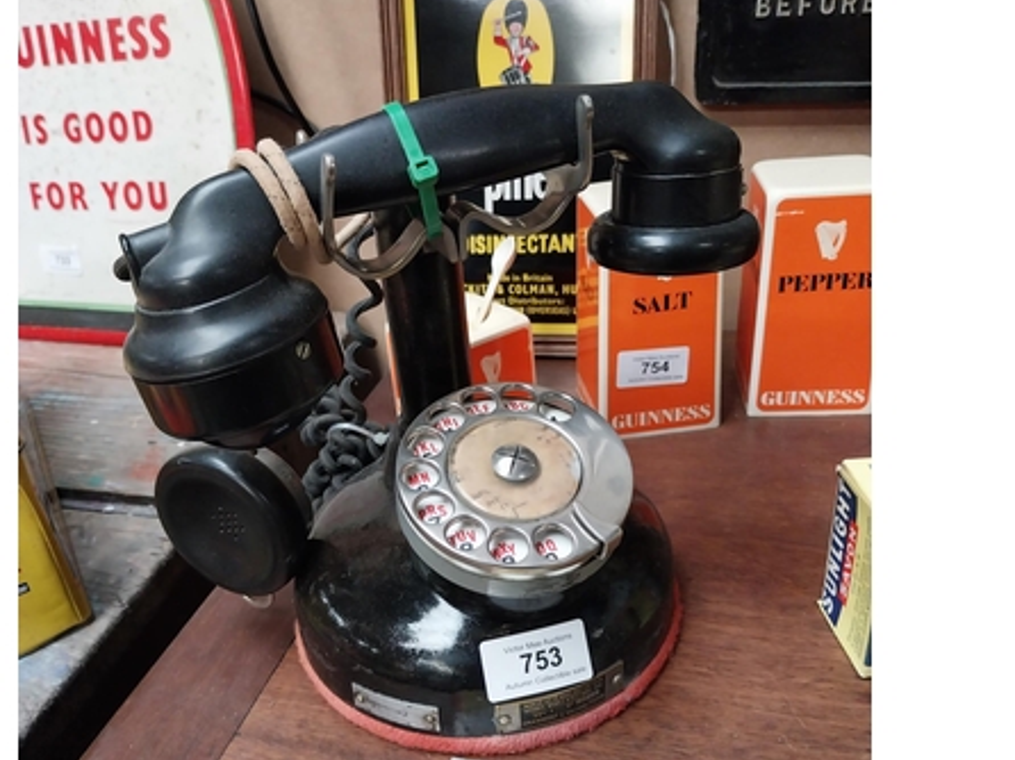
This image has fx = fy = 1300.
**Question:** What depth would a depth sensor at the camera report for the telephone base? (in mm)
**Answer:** 524 mm

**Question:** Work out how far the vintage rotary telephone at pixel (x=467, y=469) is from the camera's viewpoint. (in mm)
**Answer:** 558 mm

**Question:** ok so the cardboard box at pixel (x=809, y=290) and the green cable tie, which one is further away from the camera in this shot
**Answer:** The cardboard box

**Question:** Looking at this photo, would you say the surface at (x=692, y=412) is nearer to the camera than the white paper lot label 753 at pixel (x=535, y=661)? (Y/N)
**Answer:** N

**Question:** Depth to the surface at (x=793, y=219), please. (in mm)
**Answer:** 698 mm

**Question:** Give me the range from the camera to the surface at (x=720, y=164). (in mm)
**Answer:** 530 mm

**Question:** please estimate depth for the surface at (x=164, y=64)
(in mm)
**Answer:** 823 mm

